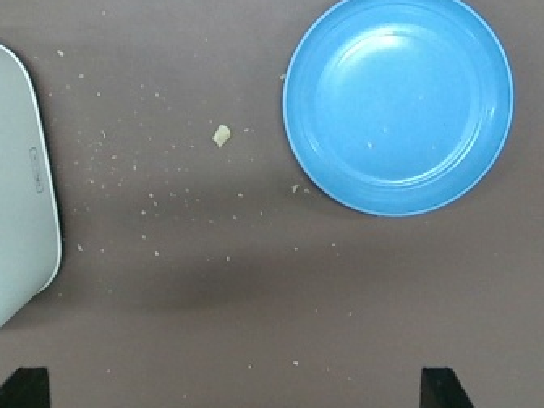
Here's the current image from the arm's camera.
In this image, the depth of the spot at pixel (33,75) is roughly five hundred forty-two millimetres.
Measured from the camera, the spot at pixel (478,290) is five hundred ninety-three millimetres away.
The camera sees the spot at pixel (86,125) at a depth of five hundred fifty-three millimetres.
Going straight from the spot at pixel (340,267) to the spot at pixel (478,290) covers one hundred thirty-one millimetres.
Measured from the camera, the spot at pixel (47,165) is five hundred forty-three millimetres away.
